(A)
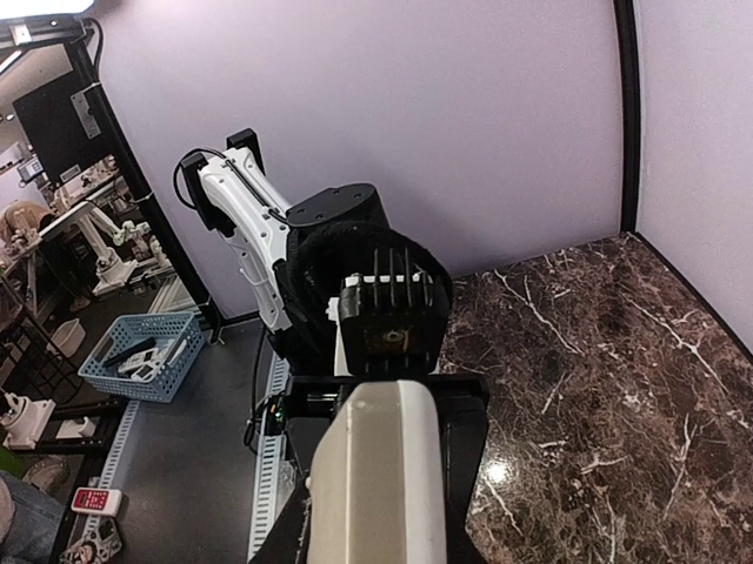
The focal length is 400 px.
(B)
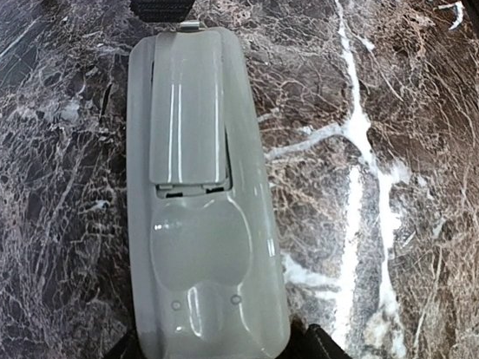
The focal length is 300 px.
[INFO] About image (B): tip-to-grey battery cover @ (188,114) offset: 0.012 m to the left, 0.070 m up, 0.031 m forward.
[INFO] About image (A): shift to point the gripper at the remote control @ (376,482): 0.002 m to the right, 0.034 m up.
